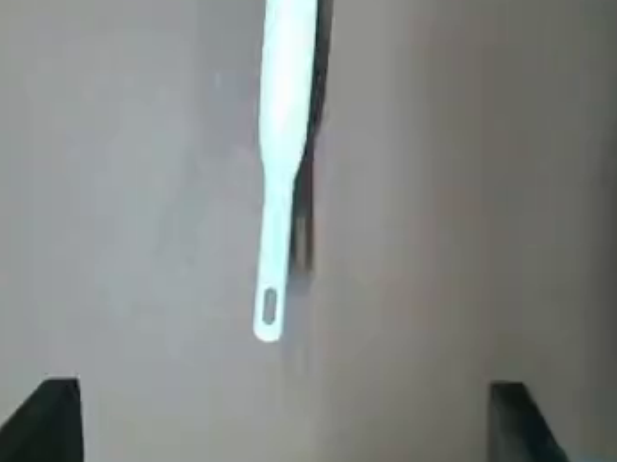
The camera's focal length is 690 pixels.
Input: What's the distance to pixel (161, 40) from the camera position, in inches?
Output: It's about 22.4 inches away.
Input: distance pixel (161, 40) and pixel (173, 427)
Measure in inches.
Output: Just about 14.1 inches.
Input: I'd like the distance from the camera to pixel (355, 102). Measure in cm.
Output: It's about 57.9 centimetres away.
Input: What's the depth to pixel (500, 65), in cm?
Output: Its depth is about 56.6 centimetres.
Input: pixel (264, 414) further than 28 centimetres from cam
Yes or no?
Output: yes
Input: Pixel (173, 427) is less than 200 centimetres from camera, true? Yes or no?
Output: yes
